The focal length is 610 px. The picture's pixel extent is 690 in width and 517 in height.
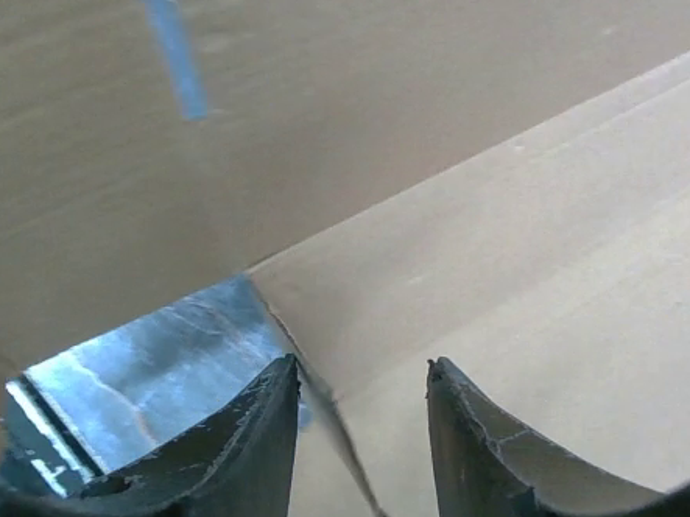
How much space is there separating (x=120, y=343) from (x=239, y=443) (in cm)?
12.6

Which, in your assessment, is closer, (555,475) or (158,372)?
(555,475)

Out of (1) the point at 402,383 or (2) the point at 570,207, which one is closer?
(1) the point at 402,383

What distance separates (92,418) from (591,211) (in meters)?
0.202

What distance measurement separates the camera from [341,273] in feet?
0.726

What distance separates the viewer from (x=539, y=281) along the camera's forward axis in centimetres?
23.6

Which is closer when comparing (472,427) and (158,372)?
(472,427)

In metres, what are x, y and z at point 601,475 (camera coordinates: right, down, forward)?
(0.034, 0.029, 0.077)

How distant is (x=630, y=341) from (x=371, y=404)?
110mm

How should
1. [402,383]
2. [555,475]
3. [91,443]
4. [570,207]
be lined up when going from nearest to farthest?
[555,475] < [91,443] < [402,383] < [570,207]

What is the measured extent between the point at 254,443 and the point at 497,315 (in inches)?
6.12

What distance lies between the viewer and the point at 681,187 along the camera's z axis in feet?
0.844

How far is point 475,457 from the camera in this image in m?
0.086

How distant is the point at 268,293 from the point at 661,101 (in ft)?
0.608

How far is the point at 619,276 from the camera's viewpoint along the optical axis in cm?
24.3

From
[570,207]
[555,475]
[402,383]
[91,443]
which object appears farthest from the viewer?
[570,207]

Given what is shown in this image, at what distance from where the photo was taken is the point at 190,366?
8.05 inches

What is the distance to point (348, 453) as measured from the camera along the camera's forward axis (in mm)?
207

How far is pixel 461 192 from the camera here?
0.236 meters

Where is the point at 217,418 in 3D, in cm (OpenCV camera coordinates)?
(-2.2, 2.7, 10.3)

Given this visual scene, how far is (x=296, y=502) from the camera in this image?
0.656 ft

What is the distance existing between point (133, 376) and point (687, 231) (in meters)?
0.228

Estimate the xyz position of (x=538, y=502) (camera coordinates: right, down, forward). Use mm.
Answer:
(21, 26, 62)
